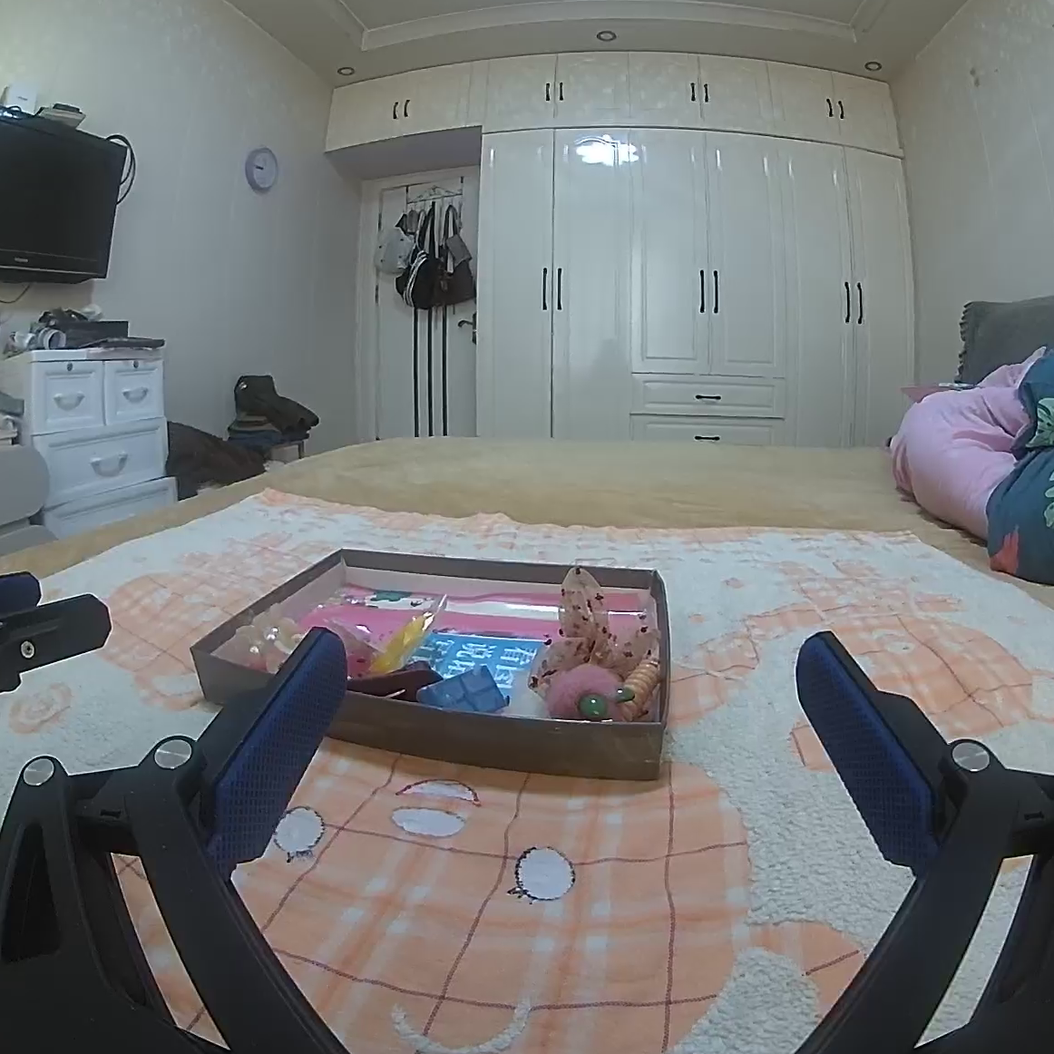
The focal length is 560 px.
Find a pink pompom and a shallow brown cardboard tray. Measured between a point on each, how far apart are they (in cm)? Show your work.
Pink pompom: pixel (579, 681), depth ~ 27.7 cm
Shallow brown cardboard tray: pixel (478, 739), depth ~ 26.6 cm
Difference across the image ~ 6.1 cm
Depth difference = 27.7 - 26.6 = 1.1 cm
Straight-line distance = sqrt(difference across the image**2 + depth difference**2) = sqrt(6.1**2 + 1.1**2) = 6.2 cm
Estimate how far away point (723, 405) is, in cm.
273.4
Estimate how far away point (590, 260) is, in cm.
268.2
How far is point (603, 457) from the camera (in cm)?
143.9
